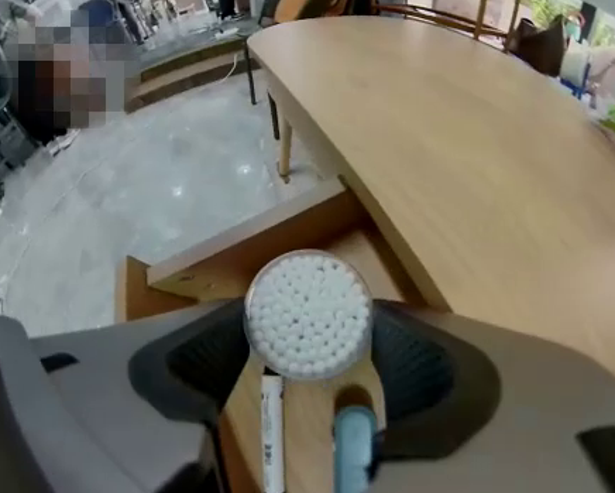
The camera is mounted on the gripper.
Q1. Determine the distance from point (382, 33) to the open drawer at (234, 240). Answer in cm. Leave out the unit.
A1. 42.9

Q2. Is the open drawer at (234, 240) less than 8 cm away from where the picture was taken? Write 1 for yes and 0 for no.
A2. 0

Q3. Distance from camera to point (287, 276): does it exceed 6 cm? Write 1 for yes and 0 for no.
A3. 1

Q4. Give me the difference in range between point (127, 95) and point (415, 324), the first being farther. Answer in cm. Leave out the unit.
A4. 100.4

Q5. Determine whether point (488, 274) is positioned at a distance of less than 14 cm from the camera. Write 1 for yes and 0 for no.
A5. 1

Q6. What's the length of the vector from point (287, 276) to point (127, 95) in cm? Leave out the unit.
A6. 201.7

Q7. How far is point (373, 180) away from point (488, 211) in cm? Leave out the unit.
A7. 6.2

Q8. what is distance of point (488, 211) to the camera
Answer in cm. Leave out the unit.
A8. 8.6

